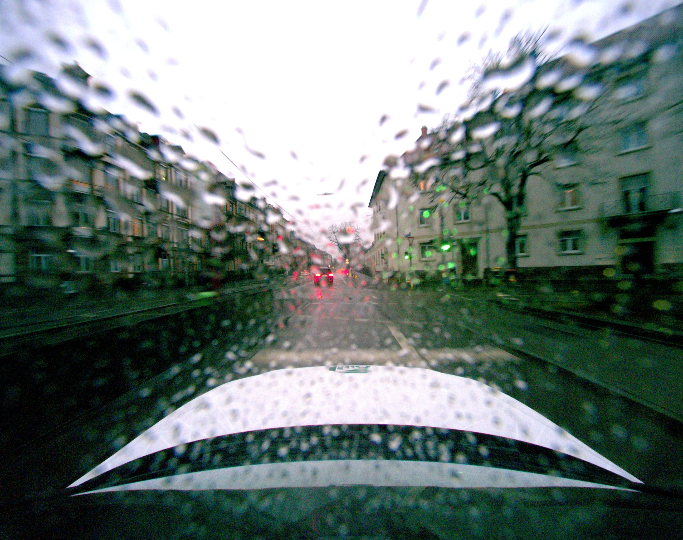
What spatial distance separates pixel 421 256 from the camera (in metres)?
23.1

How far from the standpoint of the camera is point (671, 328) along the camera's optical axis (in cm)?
464

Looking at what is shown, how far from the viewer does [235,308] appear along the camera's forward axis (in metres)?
5.60

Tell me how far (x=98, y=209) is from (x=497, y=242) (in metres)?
34.3

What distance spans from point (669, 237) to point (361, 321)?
1980 cm

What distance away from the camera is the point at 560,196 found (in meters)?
18.2

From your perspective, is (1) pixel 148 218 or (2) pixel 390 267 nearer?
(2) pixel 390 267

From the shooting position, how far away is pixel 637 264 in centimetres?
1304

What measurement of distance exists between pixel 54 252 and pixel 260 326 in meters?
26.7

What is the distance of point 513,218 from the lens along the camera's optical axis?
1962 centimetres

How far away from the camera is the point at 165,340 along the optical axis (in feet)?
11.5

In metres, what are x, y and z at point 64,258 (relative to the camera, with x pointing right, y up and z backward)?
(-23.06, 0.85, -20.90)

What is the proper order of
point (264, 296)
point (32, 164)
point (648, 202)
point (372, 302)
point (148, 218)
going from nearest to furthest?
point (32, 164) → point (264, 296) → point (372, 302) → point (648, 202) → point (148, 218)

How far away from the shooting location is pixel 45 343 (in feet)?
7.09

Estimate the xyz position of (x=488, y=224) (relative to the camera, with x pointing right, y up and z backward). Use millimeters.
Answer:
(11402, 3448, -20457)

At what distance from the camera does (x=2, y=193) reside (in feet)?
64.0

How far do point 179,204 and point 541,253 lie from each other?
22.2 meters

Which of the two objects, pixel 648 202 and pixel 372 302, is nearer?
pixel 372 302

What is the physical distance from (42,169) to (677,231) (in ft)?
72.6

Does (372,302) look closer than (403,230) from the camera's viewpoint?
Yes

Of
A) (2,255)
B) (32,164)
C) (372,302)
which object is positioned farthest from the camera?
(2,255)

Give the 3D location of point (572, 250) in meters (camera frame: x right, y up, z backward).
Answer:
(15.75, 1.25, -17.75)

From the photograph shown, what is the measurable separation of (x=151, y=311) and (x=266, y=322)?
3934 millimetres
